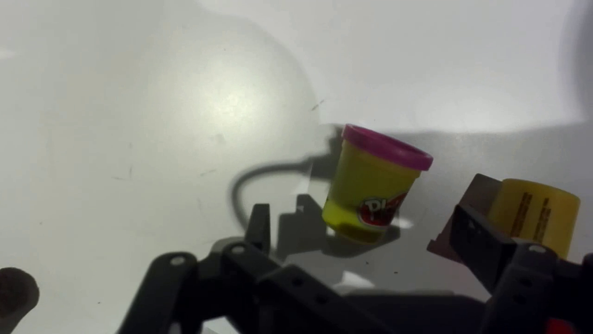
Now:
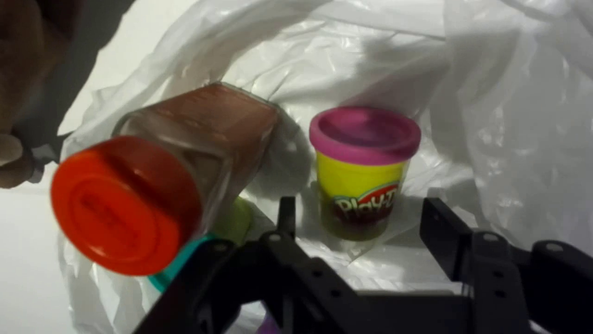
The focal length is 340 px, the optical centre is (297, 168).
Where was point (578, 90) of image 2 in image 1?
out of view
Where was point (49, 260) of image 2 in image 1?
out of view
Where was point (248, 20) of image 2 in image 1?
out of view
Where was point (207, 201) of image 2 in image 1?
moved
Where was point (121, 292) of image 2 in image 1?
out of view
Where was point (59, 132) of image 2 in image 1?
out of view
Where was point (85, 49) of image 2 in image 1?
out of view
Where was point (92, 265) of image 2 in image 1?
out of view
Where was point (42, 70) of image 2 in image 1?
out of view
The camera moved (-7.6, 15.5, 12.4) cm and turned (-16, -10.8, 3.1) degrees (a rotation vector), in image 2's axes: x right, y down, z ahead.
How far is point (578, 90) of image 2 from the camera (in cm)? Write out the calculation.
Match in image 1: out of view, so can't triangulate
Depth by eye ≈ 12.5 cm
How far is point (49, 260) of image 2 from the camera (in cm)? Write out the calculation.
Match in image 1: out of view, so can't triangulate
Depth by eye ≈ 28.9 cm
